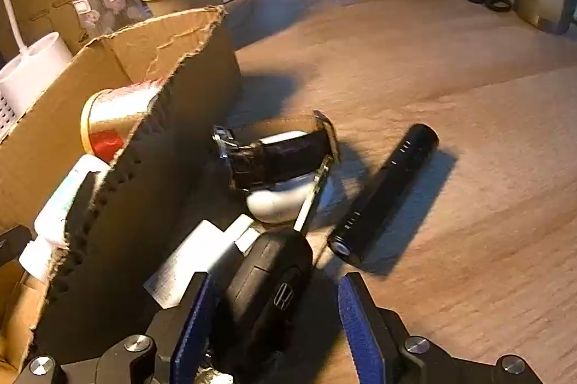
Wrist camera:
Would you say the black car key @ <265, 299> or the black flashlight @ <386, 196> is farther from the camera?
The black flashlight.
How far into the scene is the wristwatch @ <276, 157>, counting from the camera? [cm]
16.1 cm.
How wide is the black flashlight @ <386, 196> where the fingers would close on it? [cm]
1.9 cm.
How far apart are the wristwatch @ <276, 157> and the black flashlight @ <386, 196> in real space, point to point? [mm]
56 mm.
